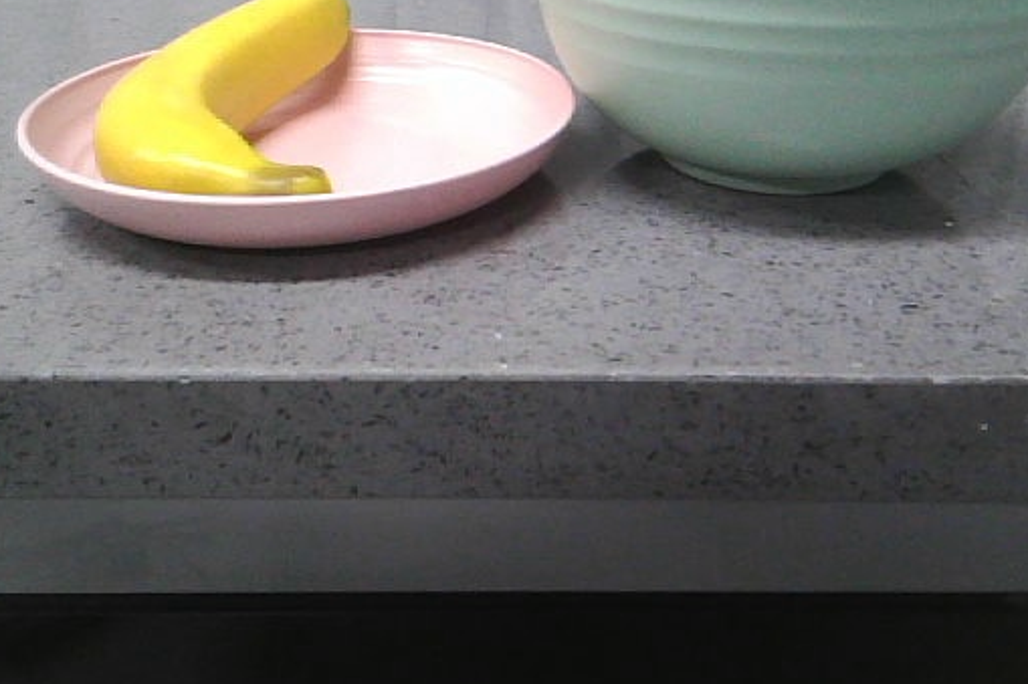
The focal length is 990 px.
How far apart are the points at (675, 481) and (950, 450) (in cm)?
7.1
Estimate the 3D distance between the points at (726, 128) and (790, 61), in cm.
3.2
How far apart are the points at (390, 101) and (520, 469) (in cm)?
22.7
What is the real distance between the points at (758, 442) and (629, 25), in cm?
13.0
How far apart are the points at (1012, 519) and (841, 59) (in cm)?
14.5
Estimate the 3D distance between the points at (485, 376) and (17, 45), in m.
0.777
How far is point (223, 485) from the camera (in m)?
0.264
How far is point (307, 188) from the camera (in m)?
0.284
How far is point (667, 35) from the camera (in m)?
0.296
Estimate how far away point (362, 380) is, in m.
0.252
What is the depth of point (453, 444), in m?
0.259
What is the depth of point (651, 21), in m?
0.297
